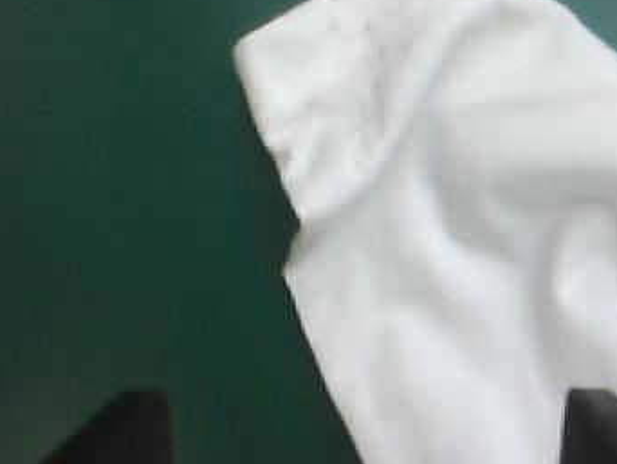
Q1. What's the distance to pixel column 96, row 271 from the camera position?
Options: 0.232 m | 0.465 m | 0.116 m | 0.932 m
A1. 0.232 m

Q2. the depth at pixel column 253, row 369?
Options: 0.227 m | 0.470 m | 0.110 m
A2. 0.227 m

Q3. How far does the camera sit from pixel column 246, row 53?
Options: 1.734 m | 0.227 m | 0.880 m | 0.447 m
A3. 0.227 m

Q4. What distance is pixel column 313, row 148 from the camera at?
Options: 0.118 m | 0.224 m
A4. 0.224 m

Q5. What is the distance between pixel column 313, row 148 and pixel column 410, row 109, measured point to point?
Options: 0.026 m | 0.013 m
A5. 0.026 m

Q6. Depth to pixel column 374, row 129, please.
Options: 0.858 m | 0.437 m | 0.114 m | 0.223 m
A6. 0.223 m

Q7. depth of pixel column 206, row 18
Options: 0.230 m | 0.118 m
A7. 0.230 m

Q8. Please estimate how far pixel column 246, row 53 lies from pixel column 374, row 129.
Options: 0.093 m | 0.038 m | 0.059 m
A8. 0.038 m

